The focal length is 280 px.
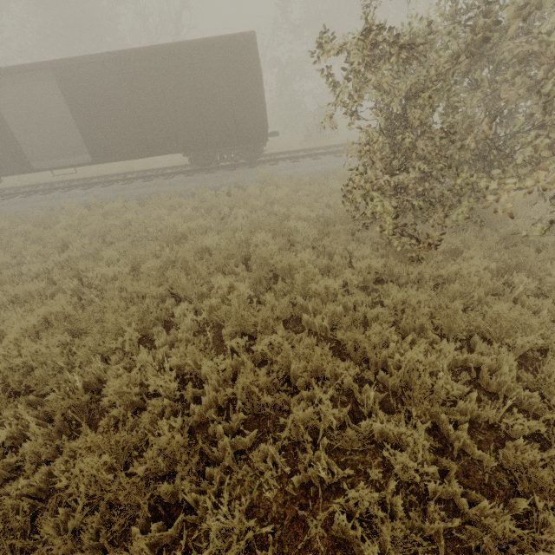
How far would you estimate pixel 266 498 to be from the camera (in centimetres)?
299

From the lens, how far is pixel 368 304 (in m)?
5.37

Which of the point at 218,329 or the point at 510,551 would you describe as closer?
the point at 510,551

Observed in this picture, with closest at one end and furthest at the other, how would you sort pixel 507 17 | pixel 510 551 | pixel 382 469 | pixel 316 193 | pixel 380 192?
pixel 510 551 < pixel 382 469 < pixel 507 17 < pixel 380 192 < pixel 316 193

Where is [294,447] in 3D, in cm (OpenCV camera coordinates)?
(21, 207, 338)

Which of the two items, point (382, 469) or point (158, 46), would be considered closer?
point (382, 469)

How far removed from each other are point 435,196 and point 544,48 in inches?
93.0

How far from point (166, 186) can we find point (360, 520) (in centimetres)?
1367

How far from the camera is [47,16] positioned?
2095cm

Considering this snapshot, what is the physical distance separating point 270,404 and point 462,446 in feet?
7.42

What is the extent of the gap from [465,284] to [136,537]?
5381 millimetres

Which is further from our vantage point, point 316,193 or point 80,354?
point 316,193

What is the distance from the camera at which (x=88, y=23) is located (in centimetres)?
2181

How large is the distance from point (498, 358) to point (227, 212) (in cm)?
852

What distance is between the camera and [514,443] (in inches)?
116

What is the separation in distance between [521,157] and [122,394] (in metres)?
7.16

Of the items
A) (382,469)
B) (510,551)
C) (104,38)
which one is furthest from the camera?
(104,38)

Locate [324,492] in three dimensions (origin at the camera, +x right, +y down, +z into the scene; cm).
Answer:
(51, 230, 297)

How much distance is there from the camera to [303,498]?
2.95m

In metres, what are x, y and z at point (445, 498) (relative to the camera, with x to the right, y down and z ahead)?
(1.70, 2.24, 2.81)

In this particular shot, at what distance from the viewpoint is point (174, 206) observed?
1106 cm

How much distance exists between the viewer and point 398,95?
4789 mm

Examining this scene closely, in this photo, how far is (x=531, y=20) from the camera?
420 centimetres
